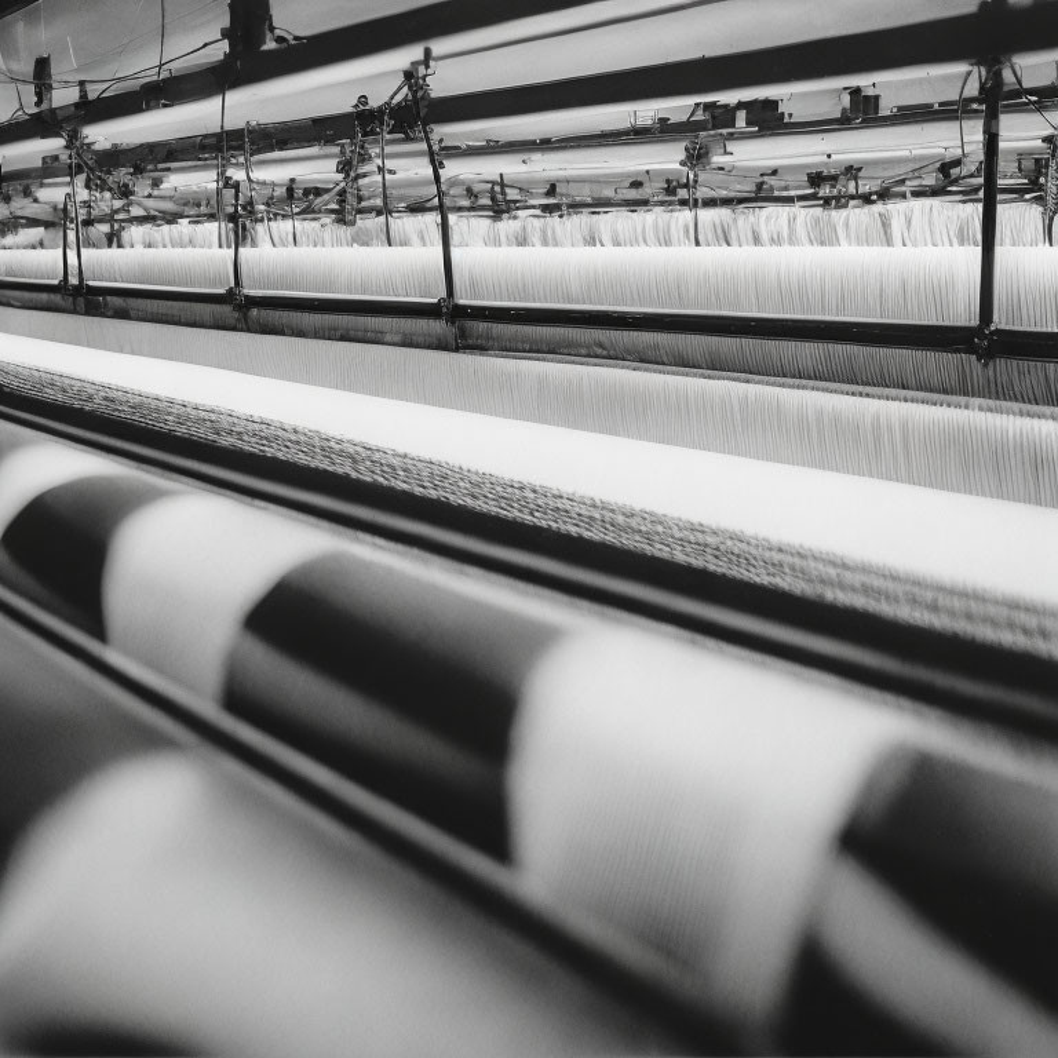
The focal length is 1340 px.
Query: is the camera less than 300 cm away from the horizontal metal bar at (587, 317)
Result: Yes.
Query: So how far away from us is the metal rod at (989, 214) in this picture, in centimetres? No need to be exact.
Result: The metal rod at (989, 214) sits about 200 cm away.
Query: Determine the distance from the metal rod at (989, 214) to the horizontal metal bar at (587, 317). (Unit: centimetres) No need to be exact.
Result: Around 71 cm, point to point.
